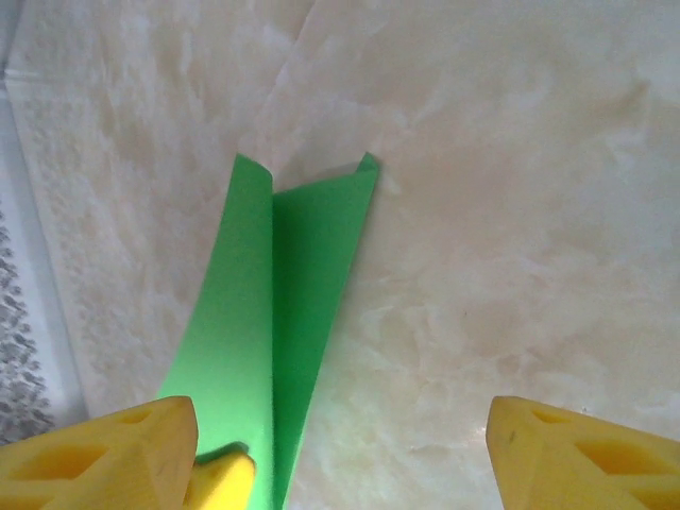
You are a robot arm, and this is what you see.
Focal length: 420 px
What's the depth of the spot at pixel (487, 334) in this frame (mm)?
Its depth is about 156 millimeters.
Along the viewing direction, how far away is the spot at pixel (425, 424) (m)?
It's 0.184 meters away.
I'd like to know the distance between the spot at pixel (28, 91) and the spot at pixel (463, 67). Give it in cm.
It's about 62.0 centimeters.
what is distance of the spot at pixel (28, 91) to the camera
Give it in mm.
Depth: 541 millimeters.
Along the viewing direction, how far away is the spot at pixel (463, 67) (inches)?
That's 5.7 inches.
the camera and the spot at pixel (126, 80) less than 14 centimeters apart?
no
